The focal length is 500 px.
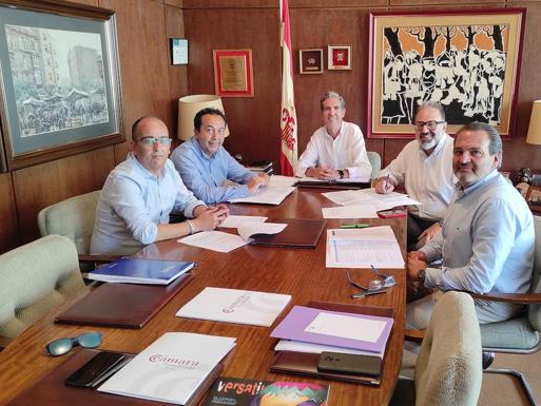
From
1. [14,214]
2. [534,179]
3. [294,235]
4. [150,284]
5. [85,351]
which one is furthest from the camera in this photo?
[534,179]

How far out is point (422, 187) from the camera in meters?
2.84

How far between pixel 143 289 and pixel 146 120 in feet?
3.10

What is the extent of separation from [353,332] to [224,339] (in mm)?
310

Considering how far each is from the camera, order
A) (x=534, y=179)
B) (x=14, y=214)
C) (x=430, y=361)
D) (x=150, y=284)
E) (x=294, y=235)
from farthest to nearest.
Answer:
(x=534, y=179), (x=14, y=214), (x=294, y=235), (x=150, y=284), (x=430, y=361)

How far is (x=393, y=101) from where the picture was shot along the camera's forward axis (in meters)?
4.07

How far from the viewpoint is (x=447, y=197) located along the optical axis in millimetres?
2770

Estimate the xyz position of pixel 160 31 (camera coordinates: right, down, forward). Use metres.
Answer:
(-0.86, -1.35, 3.97)

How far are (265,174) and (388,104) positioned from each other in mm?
1619

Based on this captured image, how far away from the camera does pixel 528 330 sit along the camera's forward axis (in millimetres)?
1784

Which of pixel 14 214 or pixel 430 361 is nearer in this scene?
pixel 430 361

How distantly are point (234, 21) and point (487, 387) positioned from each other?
132 inches

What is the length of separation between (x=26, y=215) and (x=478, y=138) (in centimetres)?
221

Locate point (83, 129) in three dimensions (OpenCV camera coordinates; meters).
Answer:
(-1.13, -0.45, 3.06)

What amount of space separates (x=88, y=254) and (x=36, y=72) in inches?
41.8

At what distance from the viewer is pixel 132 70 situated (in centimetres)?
360

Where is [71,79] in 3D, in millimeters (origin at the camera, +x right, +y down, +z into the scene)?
(-1158, -718, 2947)

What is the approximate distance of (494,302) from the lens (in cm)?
179

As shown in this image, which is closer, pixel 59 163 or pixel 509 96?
pixel 59 163

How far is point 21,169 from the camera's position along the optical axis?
258cm

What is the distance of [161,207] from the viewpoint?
233 cm

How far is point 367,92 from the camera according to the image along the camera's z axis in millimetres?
4106

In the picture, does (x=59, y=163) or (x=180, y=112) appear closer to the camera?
(x=59, y=163)
